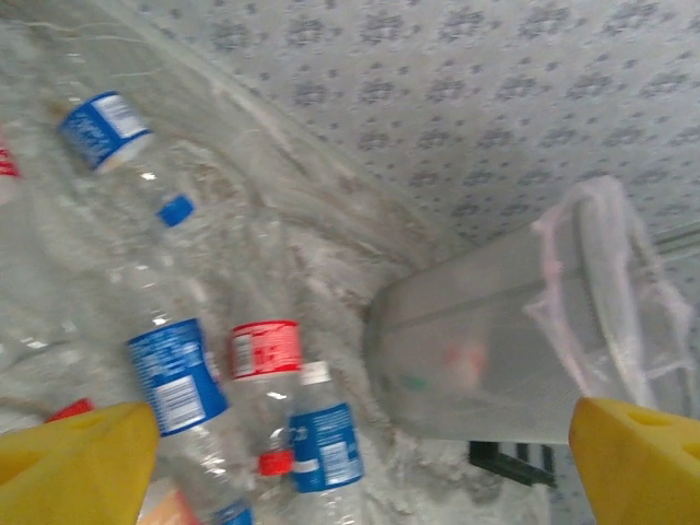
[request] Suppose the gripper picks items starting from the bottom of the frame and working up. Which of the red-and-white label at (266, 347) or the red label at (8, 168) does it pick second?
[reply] The red label.
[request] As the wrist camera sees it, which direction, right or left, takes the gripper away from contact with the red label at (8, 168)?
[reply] Right.
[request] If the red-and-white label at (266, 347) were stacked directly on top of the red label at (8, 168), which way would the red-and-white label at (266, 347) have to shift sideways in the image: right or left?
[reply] Left.
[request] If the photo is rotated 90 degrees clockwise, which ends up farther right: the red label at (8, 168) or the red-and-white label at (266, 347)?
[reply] The red label.
